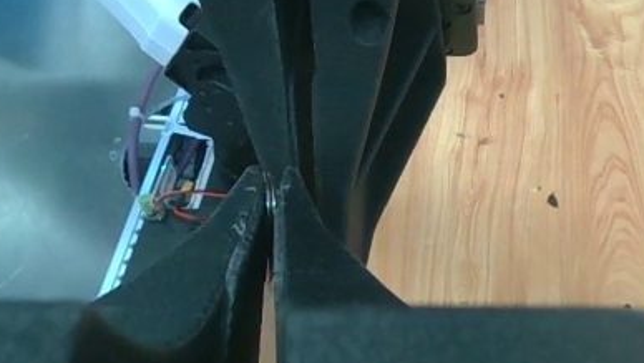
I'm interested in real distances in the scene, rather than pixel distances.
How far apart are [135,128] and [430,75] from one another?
354 millimetres

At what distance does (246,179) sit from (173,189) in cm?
35.2

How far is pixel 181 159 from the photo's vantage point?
49.3 centimetres

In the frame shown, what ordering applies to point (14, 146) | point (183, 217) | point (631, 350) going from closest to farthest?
point (631, 350) < point (183, 217) < point (14, 146)

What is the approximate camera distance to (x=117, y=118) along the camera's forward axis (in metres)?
0.521

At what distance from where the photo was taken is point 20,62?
0.569m

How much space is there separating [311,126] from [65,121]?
414 millimetres

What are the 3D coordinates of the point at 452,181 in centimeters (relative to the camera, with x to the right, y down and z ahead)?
(8.1, -0.1, 45.4)

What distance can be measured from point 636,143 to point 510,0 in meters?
0.149

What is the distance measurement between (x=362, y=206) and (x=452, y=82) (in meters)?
0.337

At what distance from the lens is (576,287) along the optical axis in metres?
0.408

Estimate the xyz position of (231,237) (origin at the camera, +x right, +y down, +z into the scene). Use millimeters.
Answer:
(-13, 8, 103)

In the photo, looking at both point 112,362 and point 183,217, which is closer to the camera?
point 112,362

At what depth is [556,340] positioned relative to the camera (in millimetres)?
34

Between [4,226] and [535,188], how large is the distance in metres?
0.348

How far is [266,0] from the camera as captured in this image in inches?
5.55

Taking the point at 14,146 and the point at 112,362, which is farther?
the point at 14,146

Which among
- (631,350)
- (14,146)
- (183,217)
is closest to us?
(631,350)

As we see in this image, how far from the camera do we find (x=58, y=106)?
0.536 meters

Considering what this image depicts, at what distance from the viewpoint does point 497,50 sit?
509mm

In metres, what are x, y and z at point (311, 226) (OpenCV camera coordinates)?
(-0.002, 0.006, 0.110)

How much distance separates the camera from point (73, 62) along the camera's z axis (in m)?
0.560
